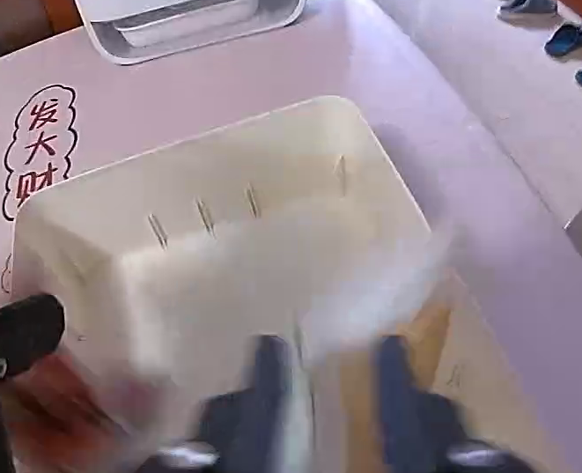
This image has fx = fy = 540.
### How far into the scene is the spot at (463, 32), counting from the camera? I need it in cm. Use a full sentence.
The distance from the camera to the spot at (463, 32) comes out to 175.9cm.

### How far into the scene is the spot at (117, 75), counting from the camera? I need it in cm. Use a full sentence.
The distance from the camera to the spot at (117, 75) comes out to 56.5cm.

### How far into the scene is the spot at (237, 171), counting from the camera? I need it in cm. Use a full sentence.
The distance from the camera to the spot at (237, 171) comes out to 37.3cm.

### How far into the scene is the spot at (167, 314), counting from the camera? I need it in cm. Use a full sentence.
The distance from the camera to the spot at (167, 314) comes out to 36.5cm.

### How far into the scene is the spot at (216, 267), counting from the camera? I need it in cm. Use a full sentence.
The distance from the camera to the spot at (216, 267) comes out to 38.5cm.

### How far into the scene is the spot at (424, 97), counting from the camera? I need it in cm. Use a full sentence.
The distance from the camera to the spot at (424, 97) comes out to 46.7cm.

### Tell me the distance between the camera and the spot at (370, 59). I need it in cm. Tell me briefly.
The spot at (370, 59) is at a depth of 51.5cm.

### Calculate the distance from the spot at (370, 59) to the spot at (117, 75). I need it in cm. Use a full sentence.
Measured point to point, the spot at (370, 59) and the spot at (117, 75) are 28.0cm apart.

